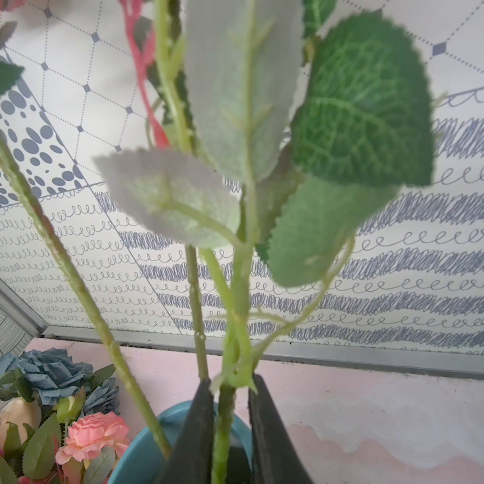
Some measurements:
jaw alignment to the blue vase	40 millimetres to the left, then 53 millimetres down
the blue vase observed depth	121 millimetres
